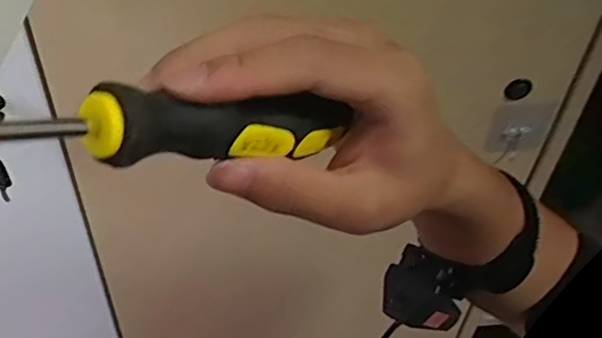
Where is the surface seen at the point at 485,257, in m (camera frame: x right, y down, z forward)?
(0.105, 0.050, 0.351)

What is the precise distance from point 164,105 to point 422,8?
34.1cm

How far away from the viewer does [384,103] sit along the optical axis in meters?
0.207

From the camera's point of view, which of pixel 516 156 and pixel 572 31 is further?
pixel 516 156

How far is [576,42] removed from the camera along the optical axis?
51.2 cm

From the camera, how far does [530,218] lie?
361 millimetres

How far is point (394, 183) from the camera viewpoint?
22.7cm

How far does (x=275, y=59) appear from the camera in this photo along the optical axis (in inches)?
7.38

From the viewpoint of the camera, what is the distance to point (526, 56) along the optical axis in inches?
20.66

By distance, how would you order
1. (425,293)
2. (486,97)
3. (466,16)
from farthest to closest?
(486,97)
(466,16)
(425,293)

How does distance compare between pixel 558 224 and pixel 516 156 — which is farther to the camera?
pixel 516 156

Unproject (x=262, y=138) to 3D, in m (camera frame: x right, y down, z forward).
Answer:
(-0.013, -0.010, 0.204)

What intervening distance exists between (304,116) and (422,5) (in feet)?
0.960

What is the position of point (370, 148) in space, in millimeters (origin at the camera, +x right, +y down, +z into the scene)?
(25, -7, 221)

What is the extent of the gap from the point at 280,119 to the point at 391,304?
188mm

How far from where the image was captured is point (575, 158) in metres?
0.676

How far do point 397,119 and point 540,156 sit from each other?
411 mm

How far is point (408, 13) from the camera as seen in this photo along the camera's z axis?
482mm

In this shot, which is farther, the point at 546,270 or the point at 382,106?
the point at 546,270

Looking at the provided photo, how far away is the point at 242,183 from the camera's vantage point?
208mm

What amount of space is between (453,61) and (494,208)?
245 mm

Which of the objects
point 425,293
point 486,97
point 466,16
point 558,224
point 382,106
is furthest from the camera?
point 486,97

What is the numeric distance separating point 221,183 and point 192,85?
4.2 cm
